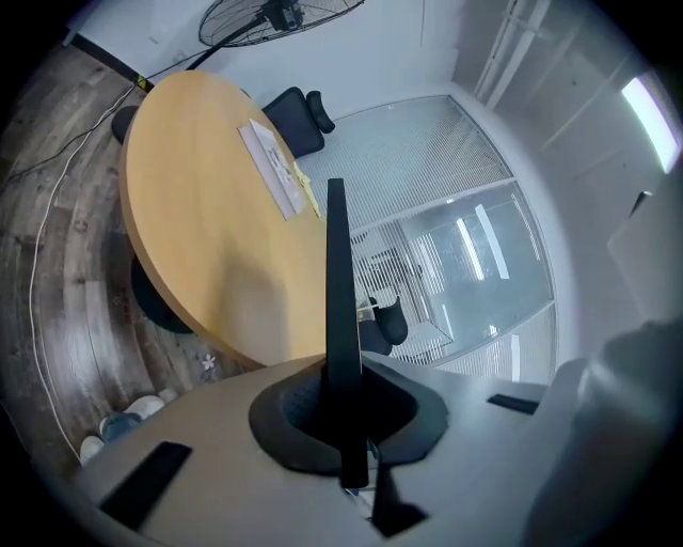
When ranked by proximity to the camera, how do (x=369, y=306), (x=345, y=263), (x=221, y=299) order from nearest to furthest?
1. (x=345, y=263)
2. (x=221, y=299)
3. (x=369, y=306)

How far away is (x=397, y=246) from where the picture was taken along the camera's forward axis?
1.052 m

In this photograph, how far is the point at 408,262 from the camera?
3.398ft

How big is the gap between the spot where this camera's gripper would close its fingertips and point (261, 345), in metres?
0.143

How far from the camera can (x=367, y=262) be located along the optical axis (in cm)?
108.3

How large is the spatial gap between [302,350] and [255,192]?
1.078 ft

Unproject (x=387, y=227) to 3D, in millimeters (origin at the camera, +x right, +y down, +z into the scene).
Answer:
(314, -313, 1067)

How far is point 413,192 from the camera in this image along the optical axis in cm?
101.7

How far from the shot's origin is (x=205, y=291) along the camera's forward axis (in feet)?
0.448

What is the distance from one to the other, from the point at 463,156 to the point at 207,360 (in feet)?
7.240

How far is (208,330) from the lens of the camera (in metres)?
0.125

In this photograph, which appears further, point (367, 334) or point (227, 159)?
point (367, 334)

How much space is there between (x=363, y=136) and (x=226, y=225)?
1430 mm

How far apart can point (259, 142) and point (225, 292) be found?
0.362m

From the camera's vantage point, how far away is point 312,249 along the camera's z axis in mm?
557

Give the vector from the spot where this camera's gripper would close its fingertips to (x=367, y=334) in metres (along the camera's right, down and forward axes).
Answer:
(0.131, 0.292, 0.737)

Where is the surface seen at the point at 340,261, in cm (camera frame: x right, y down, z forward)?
(-0.1, -0.7, 10.3)

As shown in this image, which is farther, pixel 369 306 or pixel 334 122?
pixel 334 122

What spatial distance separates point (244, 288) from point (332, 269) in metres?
0.157

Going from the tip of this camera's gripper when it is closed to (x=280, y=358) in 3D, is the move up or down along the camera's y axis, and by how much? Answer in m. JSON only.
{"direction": "down", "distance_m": 0.072}

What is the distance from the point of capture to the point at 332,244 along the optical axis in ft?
0.356

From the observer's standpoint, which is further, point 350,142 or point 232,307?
point 350,142

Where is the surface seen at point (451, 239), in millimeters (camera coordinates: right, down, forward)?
(761, -225, 982)

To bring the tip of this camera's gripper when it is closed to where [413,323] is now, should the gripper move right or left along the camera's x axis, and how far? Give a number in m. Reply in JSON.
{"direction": "right", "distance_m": 0.473}

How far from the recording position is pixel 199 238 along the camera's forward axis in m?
0.143

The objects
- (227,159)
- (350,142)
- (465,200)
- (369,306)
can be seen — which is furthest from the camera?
(350,142)

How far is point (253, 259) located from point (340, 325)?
8.06 inches
